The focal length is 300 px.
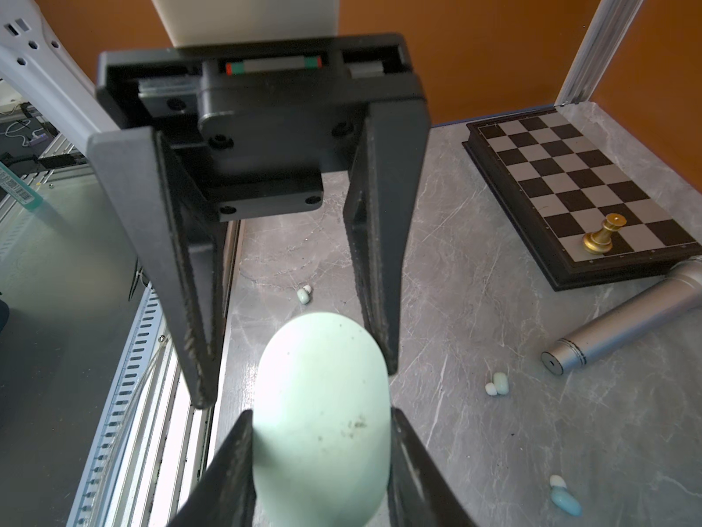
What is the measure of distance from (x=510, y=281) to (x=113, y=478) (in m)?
0.53

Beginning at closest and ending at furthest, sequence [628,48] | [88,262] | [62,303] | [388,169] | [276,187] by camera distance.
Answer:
[388,169], [276,187], [62,303], [88,262], [628,48]

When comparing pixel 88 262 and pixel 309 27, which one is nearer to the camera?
pixel 309 27

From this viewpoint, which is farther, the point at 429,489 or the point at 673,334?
the point at 673,334

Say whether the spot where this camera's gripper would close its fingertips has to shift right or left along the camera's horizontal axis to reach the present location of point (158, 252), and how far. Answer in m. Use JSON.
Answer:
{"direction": "left", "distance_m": 0.045}

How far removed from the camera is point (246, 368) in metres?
0.37

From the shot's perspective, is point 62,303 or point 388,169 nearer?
point 388,169

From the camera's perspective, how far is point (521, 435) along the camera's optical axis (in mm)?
323

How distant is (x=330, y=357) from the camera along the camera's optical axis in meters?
0.09

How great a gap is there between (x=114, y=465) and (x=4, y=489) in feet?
0.43

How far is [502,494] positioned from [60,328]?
609 mm

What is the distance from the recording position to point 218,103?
0.08 m

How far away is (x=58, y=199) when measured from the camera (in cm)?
58.9

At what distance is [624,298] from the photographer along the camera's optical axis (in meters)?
0.40

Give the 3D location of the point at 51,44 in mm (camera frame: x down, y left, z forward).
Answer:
(-197, 288, 249)

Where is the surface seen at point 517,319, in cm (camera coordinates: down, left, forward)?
(6.4, -20.3, 39.1)

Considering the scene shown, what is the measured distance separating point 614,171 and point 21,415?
2.883 feet

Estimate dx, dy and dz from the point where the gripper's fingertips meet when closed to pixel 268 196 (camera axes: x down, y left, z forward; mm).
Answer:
(-76, 27, 32)

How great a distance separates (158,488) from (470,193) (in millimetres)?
569

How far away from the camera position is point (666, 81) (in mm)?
527

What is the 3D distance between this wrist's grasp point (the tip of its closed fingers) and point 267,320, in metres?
0.33

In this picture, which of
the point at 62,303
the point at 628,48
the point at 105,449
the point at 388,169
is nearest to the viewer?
the point at 388,169

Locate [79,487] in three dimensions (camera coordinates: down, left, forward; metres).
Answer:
(0.234, 0.304, 0.308)

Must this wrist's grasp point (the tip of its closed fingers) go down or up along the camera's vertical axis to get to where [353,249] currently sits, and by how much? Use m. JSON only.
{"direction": "up", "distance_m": 0.053}

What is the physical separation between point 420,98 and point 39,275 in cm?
69.7

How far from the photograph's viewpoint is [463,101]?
65.9 centimetres

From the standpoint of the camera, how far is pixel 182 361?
8.5cm
